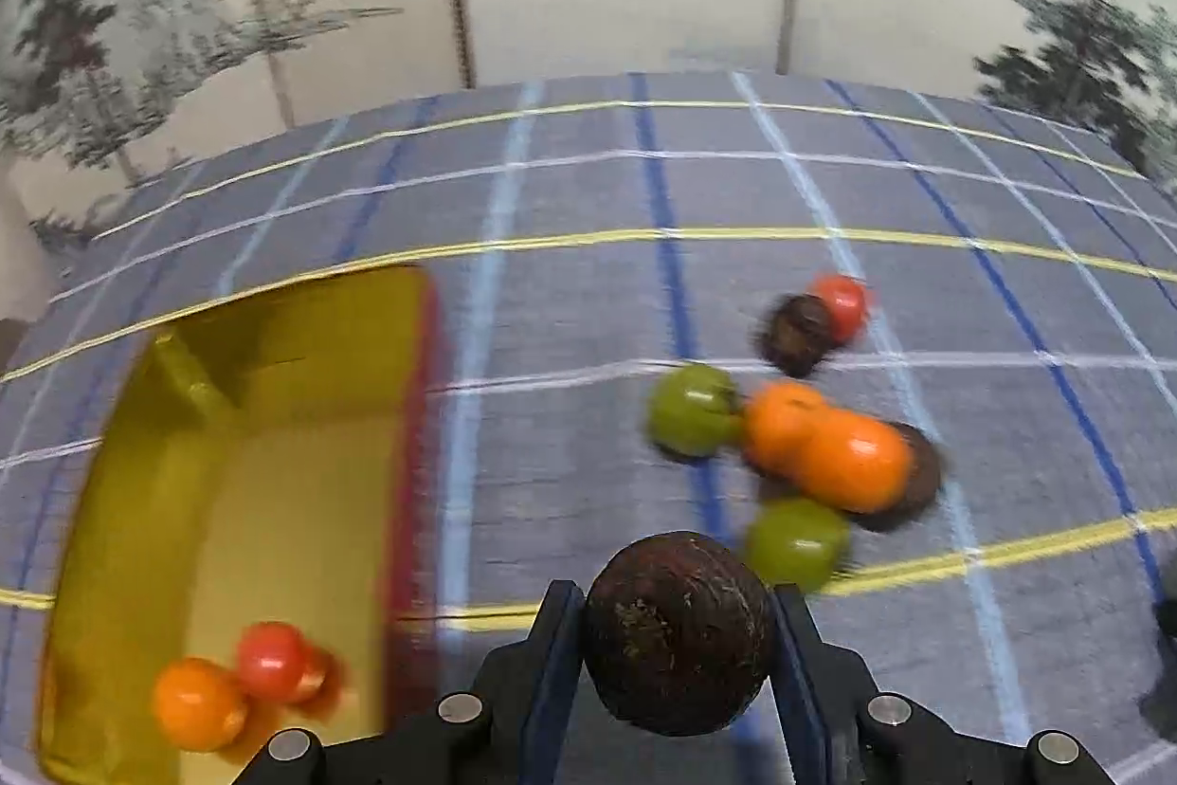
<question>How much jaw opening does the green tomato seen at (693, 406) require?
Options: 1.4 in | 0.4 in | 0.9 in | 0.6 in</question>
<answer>1.4 in</answer>
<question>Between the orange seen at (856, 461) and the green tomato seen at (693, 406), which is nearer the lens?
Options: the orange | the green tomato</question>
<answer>the orange</answer>
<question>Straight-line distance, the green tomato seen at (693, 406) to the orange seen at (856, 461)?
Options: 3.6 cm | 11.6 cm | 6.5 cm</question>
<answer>6.5 cm</answer>
